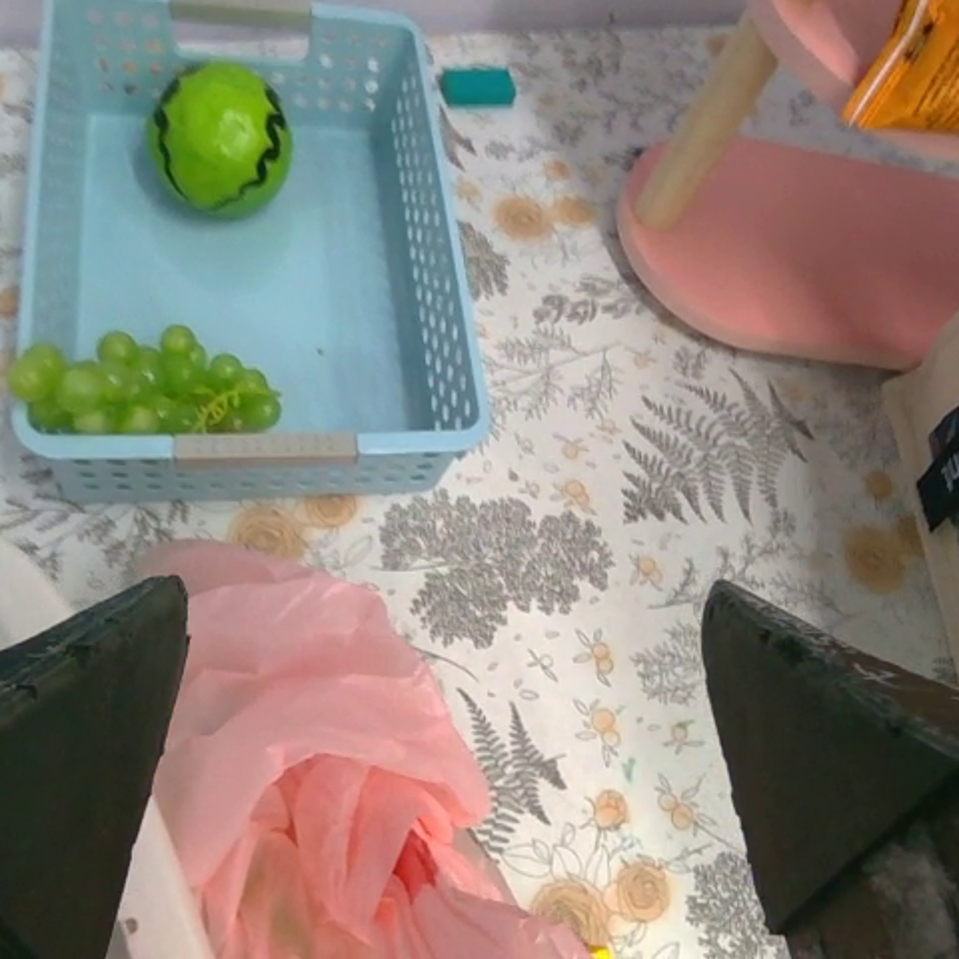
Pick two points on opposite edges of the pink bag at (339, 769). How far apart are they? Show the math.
Physical size ≈ 8.8 cm
Opposite edges: (181, 858), (446, 710)
Size in the image = √((446 − 181)² + (858 − 710)²) = 304 px
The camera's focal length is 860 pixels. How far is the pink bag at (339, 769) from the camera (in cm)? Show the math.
Depth = focal length × physical size ÷ size in the image = 860 × 8.8 ÷ 304 = 24.9 cm
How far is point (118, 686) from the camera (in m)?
0.119
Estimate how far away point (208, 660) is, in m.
0.268
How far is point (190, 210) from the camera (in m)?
0.520
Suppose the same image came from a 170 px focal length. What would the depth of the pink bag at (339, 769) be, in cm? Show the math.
Depth = focal length × physical size ÷ size in the image = 170 × 8.8 ÷ 304 = 4.9 cm
